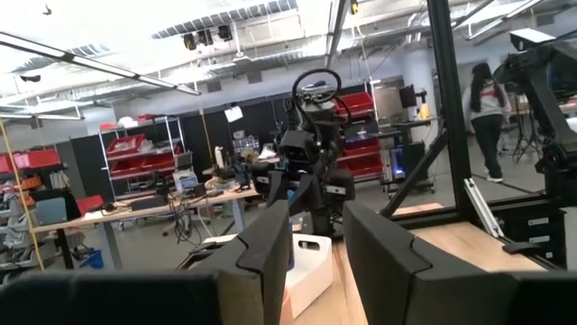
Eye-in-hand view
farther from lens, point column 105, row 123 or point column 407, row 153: Point column 105, row 123
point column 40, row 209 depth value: 2.21 m
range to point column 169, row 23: 3.62 m
